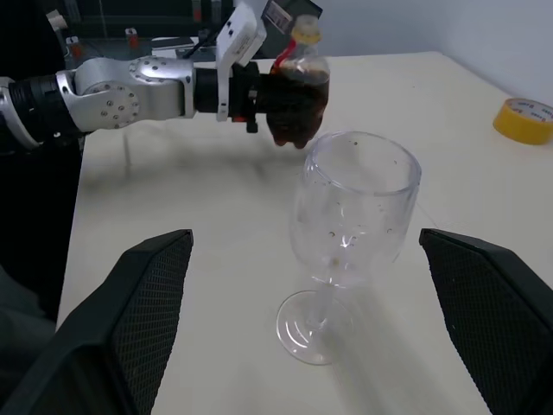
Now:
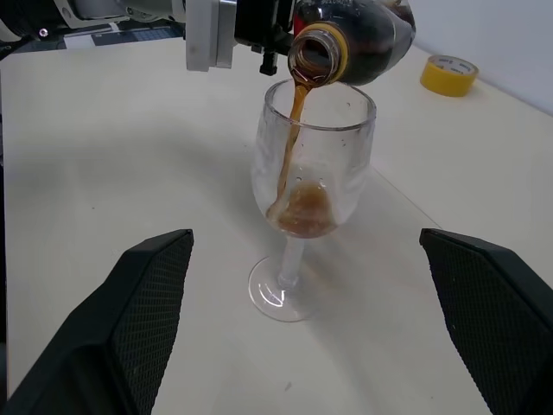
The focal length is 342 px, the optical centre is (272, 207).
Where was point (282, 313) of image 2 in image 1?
[307, 354]
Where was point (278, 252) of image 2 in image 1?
[313, 291]
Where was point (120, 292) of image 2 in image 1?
on the gripper
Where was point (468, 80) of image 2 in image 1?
[550, 127]
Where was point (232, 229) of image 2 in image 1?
[271, 260]
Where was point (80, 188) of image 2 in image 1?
[141, 200]
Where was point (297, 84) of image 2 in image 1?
moved
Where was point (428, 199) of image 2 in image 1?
hidden
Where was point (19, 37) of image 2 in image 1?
moved
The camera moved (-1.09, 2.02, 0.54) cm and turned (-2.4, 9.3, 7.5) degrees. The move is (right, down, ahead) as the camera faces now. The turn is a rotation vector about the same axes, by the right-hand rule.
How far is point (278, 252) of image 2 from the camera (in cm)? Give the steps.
Match in image 1: (313, 291)
Lens distortion: small
Without the rotation = (313, 291) rotated by (2.4, -9.3, -7.5) degrees = (267, 273)
Parallax in y = 273 − 252 = 21 px
Pixels from centre = 273 − 207 = 66 px
Depth = (focal length × move down − pixels from centre × move ahead) / parallax = (342 × 2.02 − 66 × 0.54) / 21 = (690.84 − 35.64) / 21 = 655.2 / 21 = 31.2 cm
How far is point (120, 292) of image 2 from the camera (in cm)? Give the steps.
Match in image 1: it moves with the camera, so can't triangulate
Estimated depth ≈ 6.4 cm
